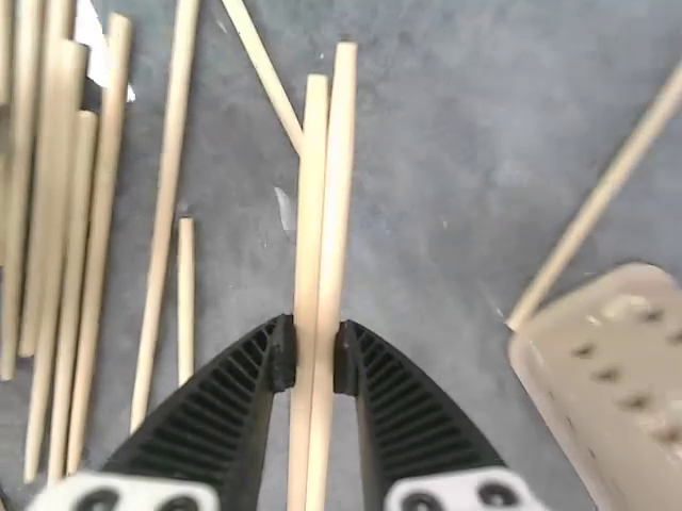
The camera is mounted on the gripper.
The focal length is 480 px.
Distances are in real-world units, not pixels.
Query: Between pixel (x=377, y=482) and pixel (x=58, y=155), how far is it?
Result: about 162 millimetres
Query: Between pixel (x=473, y=55) and pixel (x=144, y=196), how far is it?
Result: about 131 millimetres
Query: Between pixel (x=486, y=327) and pixel (x=44, y=330), how far is it?
Result: about 183 millimetres
Query: what depth is pixel (x=473, y=55) at
Result: about 170 millimetres
Query: Depth comparison between pixel (x=34, y=130) and pixel (x=377, y=482): which is farther?
Result: pixel (x=34, y=130)
Query: How much distance separates the camera from pixel (x=44, y=330)?
Result: about 193 millimetres
Query: Camera-to-pixel (x=486, y=327) range?
Result: about 210 millimetres
